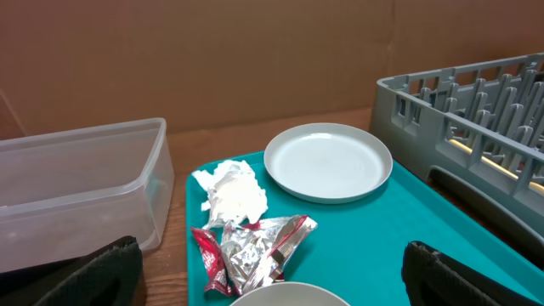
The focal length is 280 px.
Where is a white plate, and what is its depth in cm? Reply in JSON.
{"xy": [327, 161], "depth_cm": 44.7}
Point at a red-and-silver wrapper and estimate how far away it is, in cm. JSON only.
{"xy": [259, 245], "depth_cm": 27.5}
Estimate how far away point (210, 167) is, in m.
0.436
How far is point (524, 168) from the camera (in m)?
0.263
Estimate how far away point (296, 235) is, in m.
0.279
